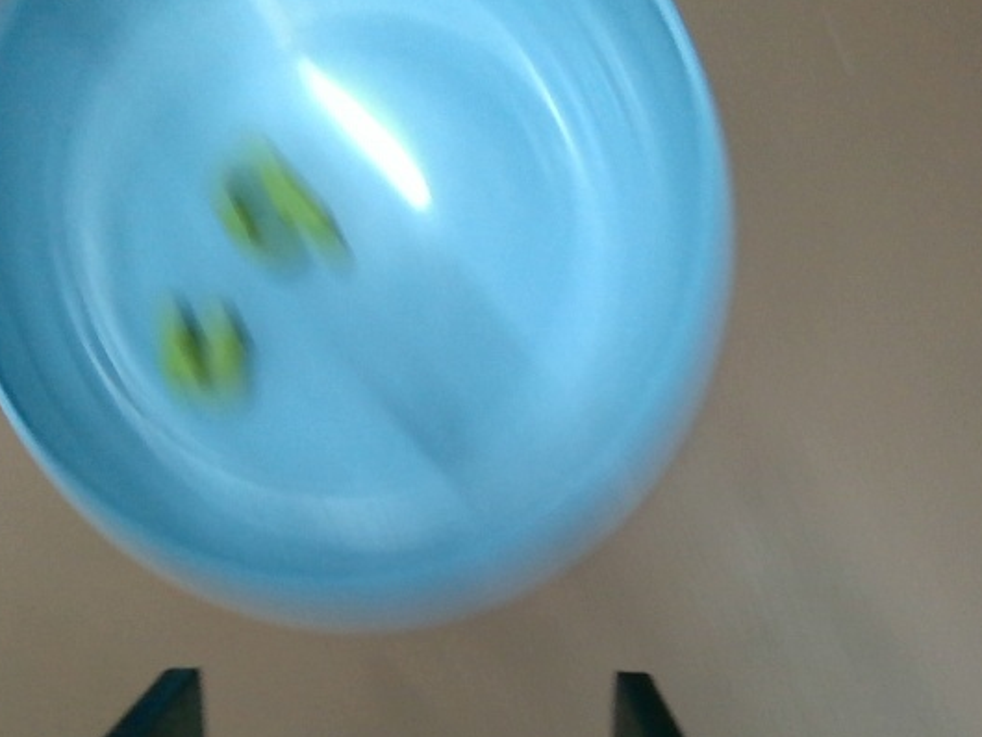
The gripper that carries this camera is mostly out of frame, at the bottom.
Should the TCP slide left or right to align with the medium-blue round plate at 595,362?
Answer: right
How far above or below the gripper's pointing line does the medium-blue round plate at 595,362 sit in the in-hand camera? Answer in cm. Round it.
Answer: up 8
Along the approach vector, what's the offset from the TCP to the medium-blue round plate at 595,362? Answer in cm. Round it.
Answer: 4
